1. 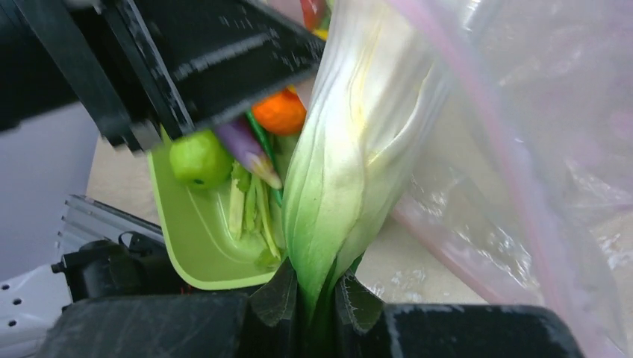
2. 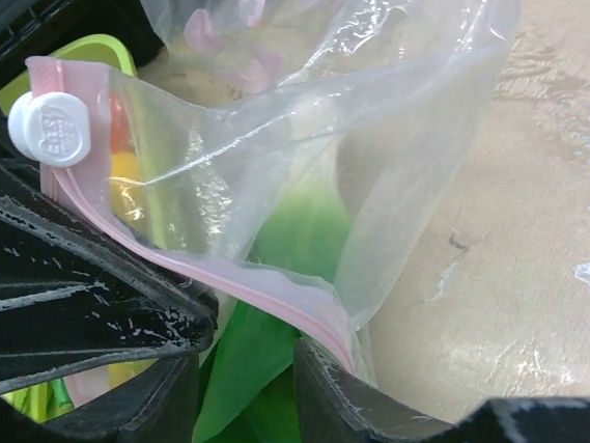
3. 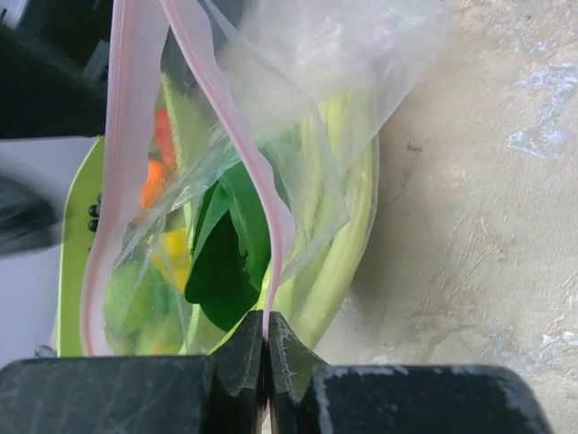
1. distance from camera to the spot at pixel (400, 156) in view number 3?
29.5cm
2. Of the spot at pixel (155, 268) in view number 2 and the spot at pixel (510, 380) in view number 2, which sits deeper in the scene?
the spot at pixel (510, 380) in view number 2
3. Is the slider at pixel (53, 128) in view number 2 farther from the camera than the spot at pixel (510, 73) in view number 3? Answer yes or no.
no
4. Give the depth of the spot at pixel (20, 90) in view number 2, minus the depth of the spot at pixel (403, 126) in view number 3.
8.9cm
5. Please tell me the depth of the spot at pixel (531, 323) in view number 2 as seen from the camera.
25.9cm
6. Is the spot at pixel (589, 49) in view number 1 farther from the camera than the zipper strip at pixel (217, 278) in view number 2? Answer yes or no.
yes
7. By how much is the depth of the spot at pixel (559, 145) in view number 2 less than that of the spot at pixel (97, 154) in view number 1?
29.0cm
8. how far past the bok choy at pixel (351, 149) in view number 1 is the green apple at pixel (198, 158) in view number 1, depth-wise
26.6cm
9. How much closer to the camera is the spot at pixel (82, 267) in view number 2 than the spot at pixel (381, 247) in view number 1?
25.1cm
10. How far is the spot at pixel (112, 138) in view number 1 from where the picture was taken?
10.9cm
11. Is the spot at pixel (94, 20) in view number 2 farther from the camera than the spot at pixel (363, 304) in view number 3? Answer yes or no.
yes
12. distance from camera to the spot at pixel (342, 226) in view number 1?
10.8cm
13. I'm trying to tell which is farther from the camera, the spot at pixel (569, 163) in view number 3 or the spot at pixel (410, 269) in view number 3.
the spot at pixel (410, 269) in view number 3
